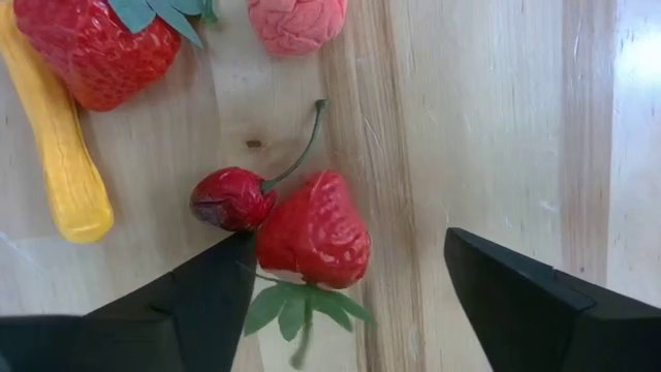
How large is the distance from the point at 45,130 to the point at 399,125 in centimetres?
10.1

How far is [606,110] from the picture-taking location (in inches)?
4.52

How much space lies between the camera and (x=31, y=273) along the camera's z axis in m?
0.106

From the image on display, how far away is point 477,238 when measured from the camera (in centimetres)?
9.8

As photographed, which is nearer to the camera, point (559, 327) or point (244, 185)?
point (559, 327)

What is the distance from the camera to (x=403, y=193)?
113 mm

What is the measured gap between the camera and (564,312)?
0.203ft

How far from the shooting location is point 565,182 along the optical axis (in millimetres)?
118

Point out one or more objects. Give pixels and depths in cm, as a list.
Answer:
- cherry (231, 198): 9.3 cm

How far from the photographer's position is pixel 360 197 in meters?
0.112

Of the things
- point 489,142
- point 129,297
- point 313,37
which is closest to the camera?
point 129,297

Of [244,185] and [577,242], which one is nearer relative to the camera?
[244,185]

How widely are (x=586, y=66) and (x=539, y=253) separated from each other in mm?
66

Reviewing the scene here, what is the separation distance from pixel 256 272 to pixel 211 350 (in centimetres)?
3.9

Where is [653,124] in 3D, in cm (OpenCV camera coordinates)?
(11.4, -2.1, 11.7)

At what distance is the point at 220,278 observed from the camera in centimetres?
7.5

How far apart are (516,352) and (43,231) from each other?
137 millimetres

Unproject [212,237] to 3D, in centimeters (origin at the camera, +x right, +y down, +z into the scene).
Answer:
(-3.8, 1.7, 11.0)
